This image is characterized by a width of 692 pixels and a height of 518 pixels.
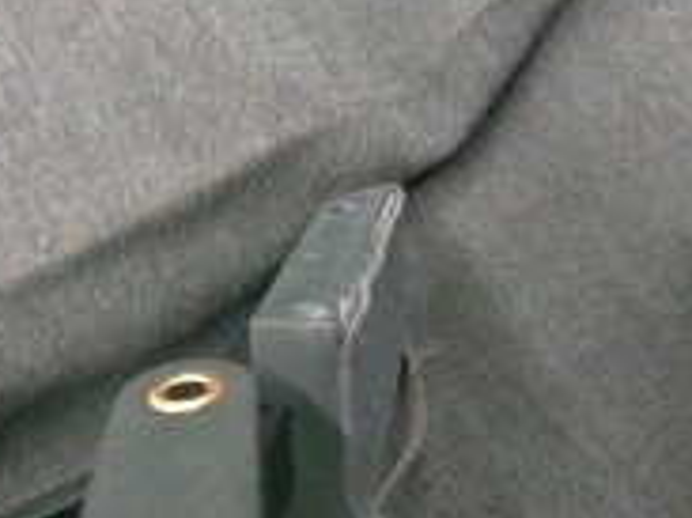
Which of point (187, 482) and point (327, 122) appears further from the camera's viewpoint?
point (327, 122)

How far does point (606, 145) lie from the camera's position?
0.332 feet

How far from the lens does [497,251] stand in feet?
0.33

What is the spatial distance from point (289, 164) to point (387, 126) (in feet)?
0.04

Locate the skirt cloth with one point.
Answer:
(270,24)

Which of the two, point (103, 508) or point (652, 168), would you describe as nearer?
point (103, 508)

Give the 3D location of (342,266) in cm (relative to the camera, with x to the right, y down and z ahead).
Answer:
(0.0, 0.1, 7.9)

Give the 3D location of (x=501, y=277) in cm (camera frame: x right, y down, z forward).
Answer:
(1.9, 0.2, 10.0)

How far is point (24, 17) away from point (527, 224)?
69 millimetres

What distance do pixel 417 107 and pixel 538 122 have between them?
1.8cm

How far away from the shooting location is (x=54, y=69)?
10.7 centimetres

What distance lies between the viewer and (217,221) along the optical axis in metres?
0.10

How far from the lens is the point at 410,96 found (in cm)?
10.0

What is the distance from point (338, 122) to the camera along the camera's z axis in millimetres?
100

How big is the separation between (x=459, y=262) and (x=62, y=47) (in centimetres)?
5.6

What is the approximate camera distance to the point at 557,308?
9.7cm

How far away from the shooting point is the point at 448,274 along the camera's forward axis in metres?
0.10
